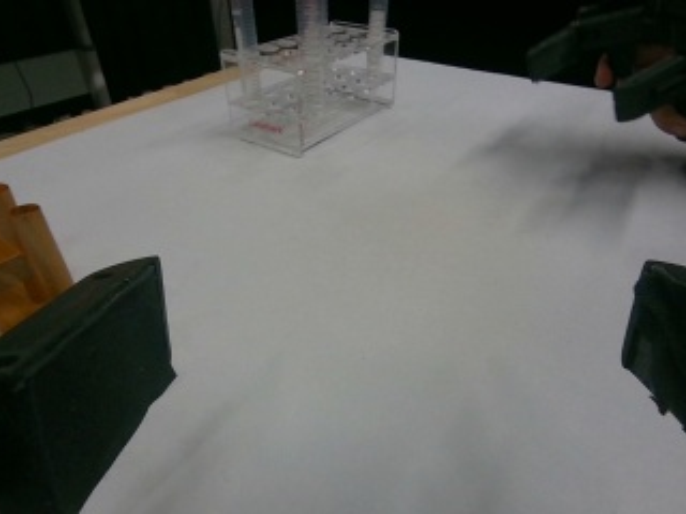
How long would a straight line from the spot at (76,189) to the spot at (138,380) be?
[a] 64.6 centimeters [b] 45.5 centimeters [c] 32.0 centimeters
c
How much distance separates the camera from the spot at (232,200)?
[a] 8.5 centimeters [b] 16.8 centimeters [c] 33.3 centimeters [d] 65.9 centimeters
c
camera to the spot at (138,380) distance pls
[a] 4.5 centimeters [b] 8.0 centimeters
b
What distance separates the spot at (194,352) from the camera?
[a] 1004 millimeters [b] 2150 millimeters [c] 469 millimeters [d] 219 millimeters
d
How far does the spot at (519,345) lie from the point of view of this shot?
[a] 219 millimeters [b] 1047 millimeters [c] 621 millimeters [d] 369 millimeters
a
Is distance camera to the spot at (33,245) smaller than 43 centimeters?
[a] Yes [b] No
a
